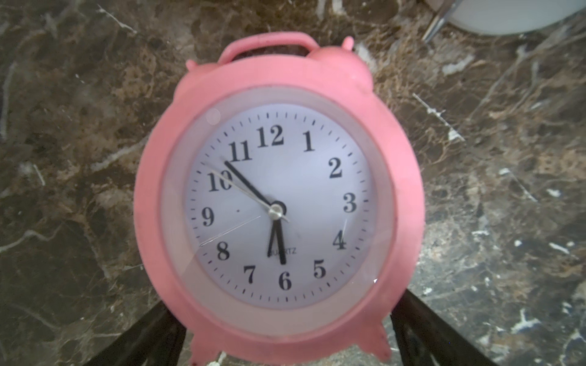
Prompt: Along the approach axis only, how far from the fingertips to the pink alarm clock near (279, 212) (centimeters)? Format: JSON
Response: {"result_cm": 0.8}

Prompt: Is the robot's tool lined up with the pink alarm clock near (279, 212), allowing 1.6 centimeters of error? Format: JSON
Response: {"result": false}

